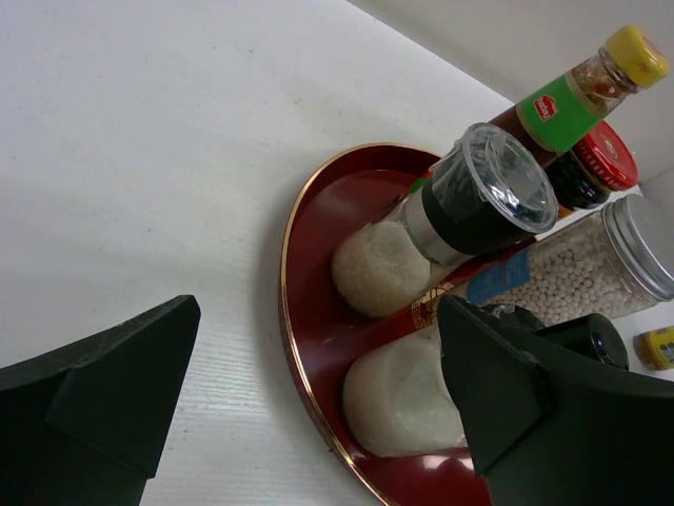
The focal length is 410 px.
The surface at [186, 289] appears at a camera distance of 232 mm.
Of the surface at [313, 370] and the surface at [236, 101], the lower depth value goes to the surface at [313, 370].
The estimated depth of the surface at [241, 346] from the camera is 234 mm.
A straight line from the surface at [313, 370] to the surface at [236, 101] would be 210 mm long.
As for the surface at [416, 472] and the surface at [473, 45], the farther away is the surface at [473, 45].
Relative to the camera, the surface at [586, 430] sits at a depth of 63 mm.
